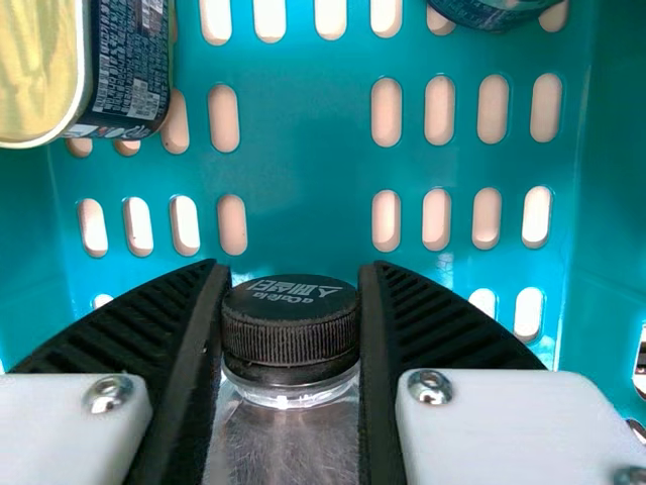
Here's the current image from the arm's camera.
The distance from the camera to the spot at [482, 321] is 93 mm.
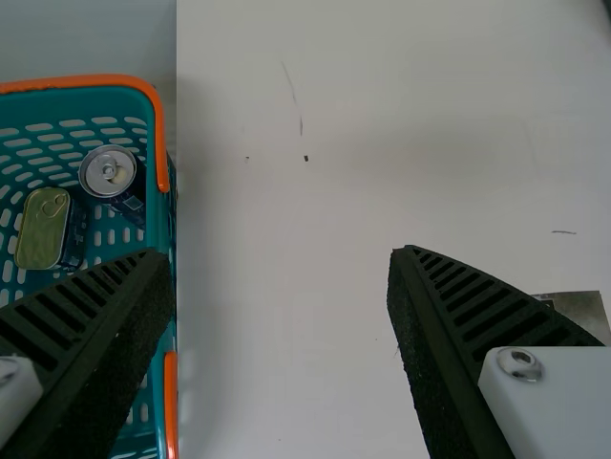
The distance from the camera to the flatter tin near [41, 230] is 440 mm.
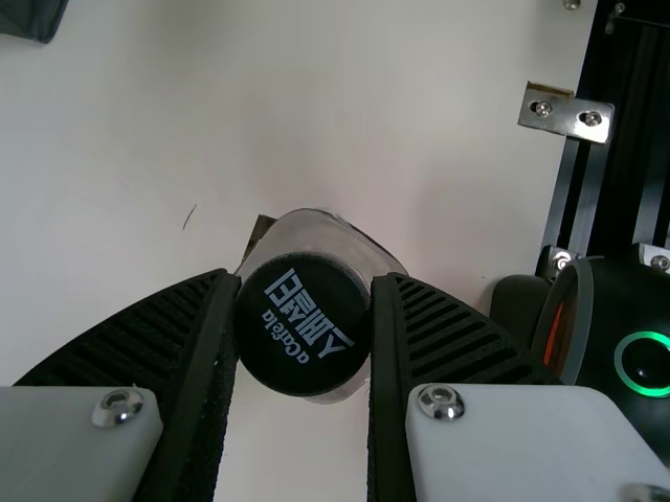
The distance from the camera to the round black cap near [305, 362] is 116 mm.
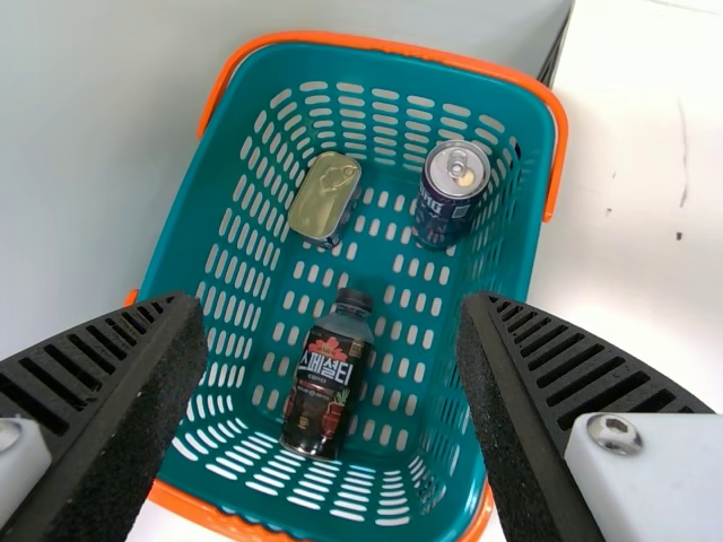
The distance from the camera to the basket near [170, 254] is 315 mm.
